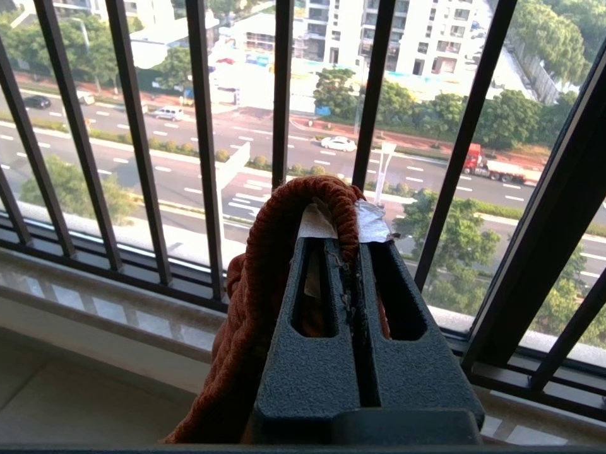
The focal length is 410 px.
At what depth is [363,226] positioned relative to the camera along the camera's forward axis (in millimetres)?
117

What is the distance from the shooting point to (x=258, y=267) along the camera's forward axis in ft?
0.427

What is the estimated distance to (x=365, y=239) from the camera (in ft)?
0.365

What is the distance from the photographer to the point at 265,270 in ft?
0.428

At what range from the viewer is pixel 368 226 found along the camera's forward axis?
118mm
